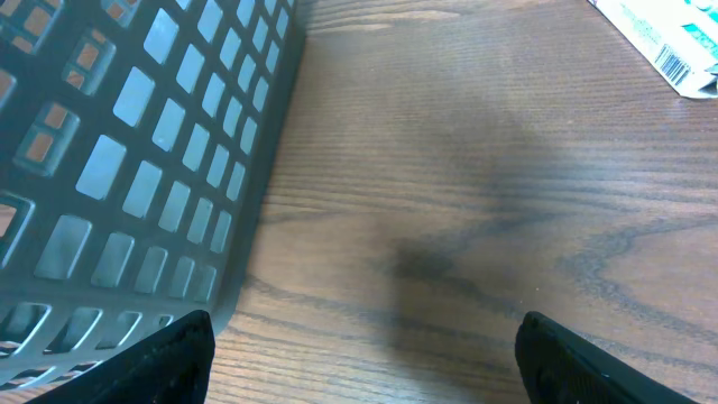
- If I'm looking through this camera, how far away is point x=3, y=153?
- 11.2 centimetres
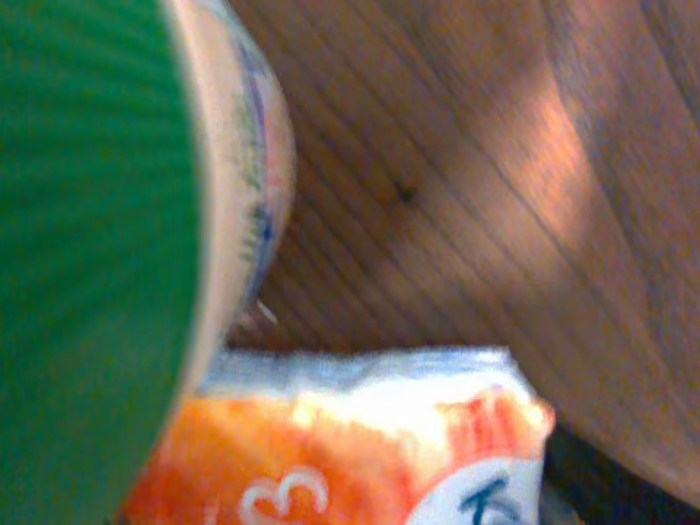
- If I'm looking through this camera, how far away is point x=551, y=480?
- 7.2 centimetres
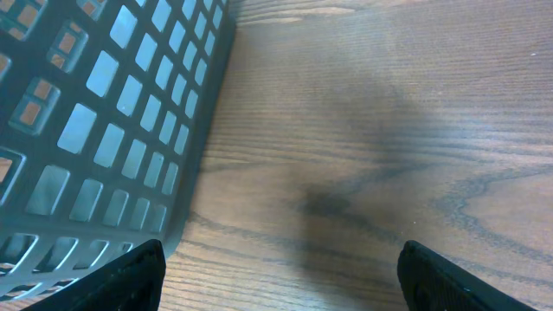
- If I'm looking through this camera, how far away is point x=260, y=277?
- 22.5 centimetres
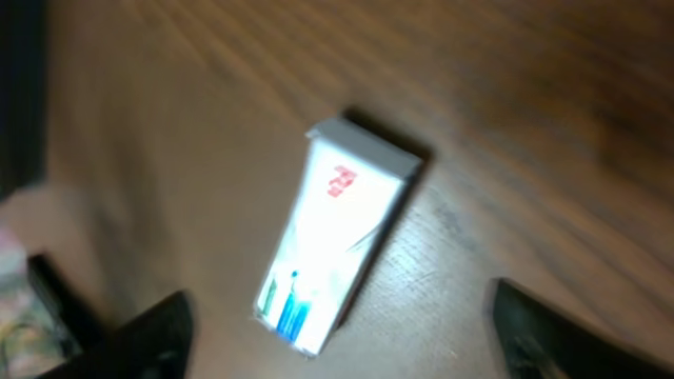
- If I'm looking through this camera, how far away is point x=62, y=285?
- 45.6 centimetres
